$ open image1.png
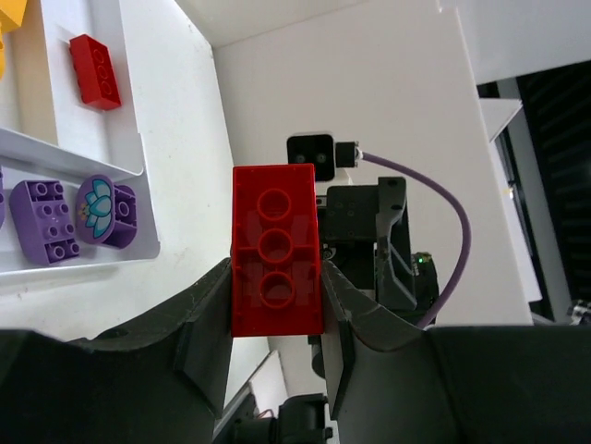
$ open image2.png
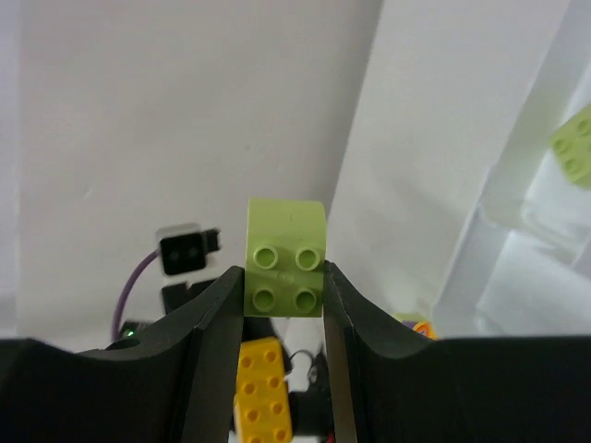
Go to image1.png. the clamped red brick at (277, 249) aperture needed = 3.2 centimeters
